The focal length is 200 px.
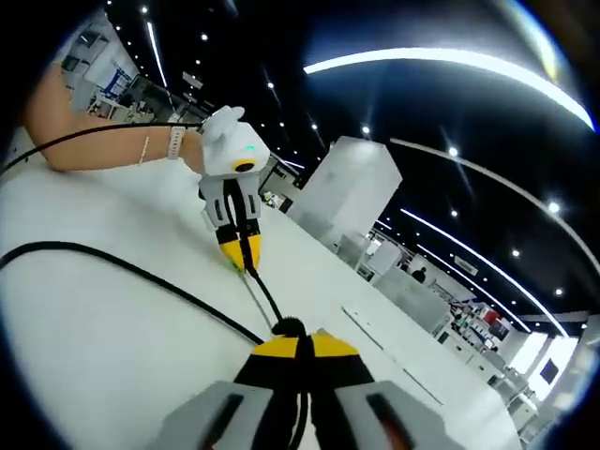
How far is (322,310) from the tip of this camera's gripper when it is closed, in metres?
0.193

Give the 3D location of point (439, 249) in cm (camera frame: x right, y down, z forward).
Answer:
(379.7, 28.8, 453.6)

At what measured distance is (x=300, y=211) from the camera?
331.9 cm

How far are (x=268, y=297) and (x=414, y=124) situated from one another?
3165 millimetres

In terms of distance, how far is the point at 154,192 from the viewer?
27.8 centimetres

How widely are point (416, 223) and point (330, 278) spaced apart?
5.168 m

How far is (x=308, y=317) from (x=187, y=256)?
0.581 feet

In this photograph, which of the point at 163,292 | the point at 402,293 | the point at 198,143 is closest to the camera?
the point at 163,292

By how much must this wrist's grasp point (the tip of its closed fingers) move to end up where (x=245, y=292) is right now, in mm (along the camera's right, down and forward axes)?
(-79, 6, 92)

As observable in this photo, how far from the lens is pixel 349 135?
3610mm

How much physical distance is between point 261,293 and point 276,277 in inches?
3.11

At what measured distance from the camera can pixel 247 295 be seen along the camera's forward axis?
0.215m

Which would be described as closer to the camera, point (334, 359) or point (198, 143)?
point (334, 359)

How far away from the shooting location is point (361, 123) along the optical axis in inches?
118.73

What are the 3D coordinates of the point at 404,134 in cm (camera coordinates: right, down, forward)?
(166.8, -172.0, 258.3)

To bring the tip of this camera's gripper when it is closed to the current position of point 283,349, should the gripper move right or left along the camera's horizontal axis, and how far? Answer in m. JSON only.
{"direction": "left", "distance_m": 0.020}

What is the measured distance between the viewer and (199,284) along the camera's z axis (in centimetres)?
17.4

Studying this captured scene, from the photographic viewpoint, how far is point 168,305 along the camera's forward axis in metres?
0.122

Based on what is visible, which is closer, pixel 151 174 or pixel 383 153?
pixel 151 174

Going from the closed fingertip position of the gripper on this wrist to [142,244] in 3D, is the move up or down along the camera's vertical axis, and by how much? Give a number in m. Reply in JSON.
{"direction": "up", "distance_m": 0.050}

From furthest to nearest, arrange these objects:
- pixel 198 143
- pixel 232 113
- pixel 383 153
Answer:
pixel 383 153
pixel 198 143
pixel 232 113

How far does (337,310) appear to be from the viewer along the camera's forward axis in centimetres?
35.2

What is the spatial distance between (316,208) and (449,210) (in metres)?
3.010

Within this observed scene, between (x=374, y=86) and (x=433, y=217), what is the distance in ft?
11.617

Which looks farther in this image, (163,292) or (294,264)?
(294,264)

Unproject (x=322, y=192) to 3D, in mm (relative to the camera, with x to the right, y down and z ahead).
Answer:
(332, -763, 3146)

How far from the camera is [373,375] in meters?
0.197
